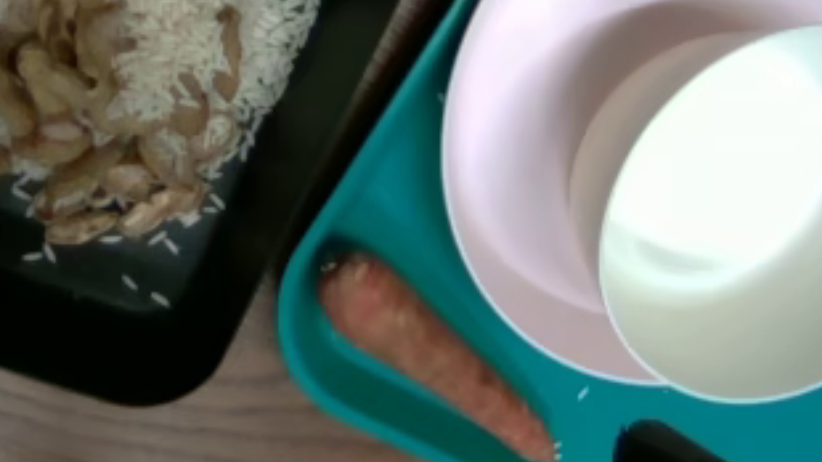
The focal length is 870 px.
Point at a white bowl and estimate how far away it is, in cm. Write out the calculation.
Position in the image: (794, 187)
Endpoints: (770, 36), (802, 390)
Size in pixels = √((802 − 770)² + (390 − 36)²) = 355 px
Actual size ≈ 11.4 cm
Distance from the camera = focal length × actual size / size in pixels = 870 × 11.4 / 355 = 27.9 cm
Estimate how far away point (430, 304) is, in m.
0.298
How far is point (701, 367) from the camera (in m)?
0.277
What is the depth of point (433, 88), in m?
0.275
